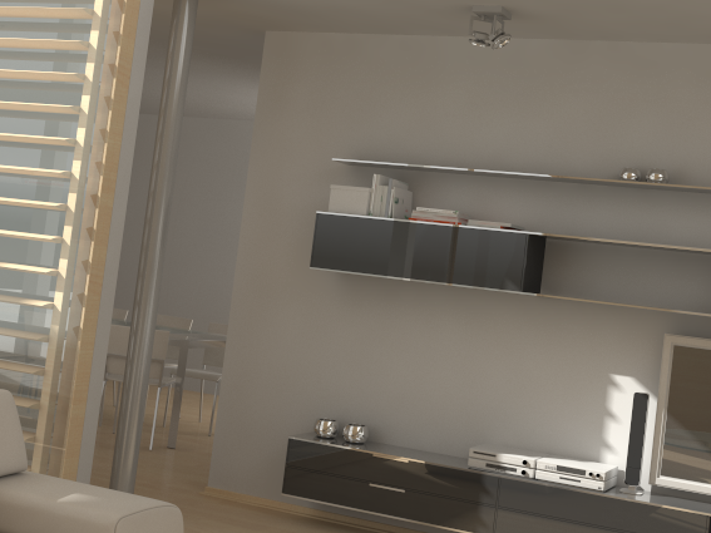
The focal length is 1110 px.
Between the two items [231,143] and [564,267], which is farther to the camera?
[231,143]

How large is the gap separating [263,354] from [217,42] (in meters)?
2.06

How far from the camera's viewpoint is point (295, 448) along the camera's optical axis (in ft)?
19.6

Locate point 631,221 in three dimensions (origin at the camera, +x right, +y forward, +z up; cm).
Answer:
(139, 551, 23)

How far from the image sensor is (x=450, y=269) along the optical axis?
18.4ft

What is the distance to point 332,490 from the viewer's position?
5846mm

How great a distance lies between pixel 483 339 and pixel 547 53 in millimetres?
1545

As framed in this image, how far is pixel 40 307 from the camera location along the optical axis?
16.7 feet

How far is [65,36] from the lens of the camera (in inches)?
198

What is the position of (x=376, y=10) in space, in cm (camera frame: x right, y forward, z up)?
(11, 565, 131)

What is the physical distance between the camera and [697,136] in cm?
538

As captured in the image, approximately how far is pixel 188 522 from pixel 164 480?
39.4 inches

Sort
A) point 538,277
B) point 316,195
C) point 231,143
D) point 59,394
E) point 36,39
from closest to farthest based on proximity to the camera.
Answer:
point 36,39 → point 59,394 → point 538,277 → point 316,195 → point 231,143

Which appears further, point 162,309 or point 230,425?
point 162,309

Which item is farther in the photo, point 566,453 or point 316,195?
point 316,195

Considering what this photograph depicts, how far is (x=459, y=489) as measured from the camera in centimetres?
554

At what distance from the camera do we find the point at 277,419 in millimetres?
6362

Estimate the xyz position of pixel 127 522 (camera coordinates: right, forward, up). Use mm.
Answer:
(-680, 3460, -767)

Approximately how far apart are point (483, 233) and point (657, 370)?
3.60 feet

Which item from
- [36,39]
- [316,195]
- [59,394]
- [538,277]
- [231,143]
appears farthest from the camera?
[231,143]

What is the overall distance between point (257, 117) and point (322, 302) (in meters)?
1.17

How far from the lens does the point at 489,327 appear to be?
19.1 ft

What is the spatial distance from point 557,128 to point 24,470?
317 centimetres
